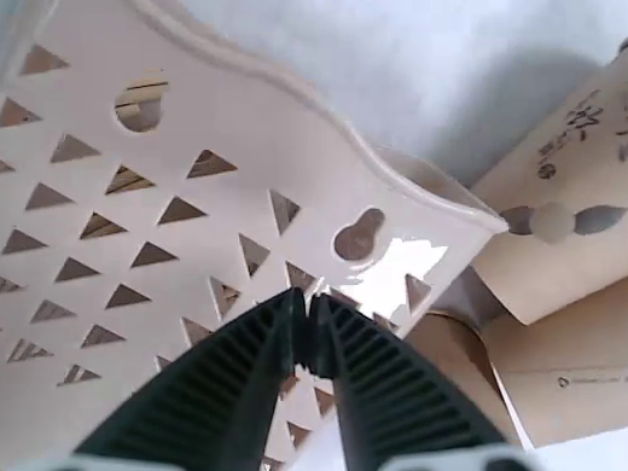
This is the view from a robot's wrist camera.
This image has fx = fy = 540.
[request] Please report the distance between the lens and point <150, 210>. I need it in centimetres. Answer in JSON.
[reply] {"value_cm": 15.0}
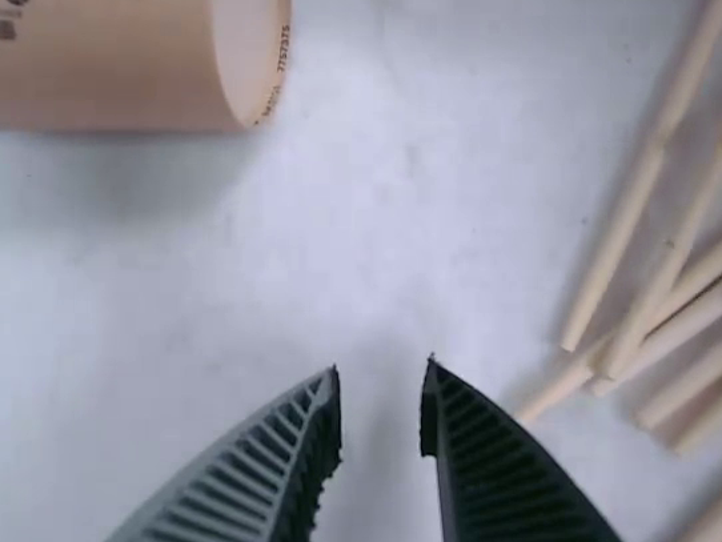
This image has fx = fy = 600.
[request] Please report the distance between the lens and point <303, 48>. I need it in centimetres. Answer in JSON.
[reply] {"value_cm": 17.2}
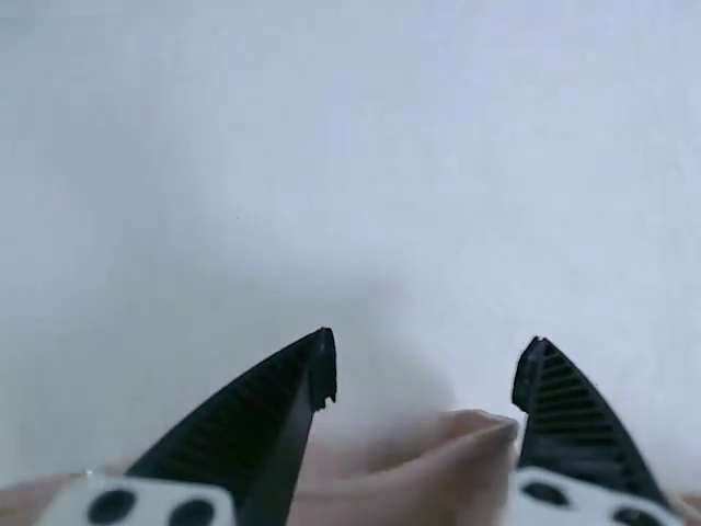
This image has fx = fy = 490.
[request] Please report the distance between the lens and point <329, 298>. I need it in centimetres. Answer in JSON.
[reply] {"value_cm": 20.4}
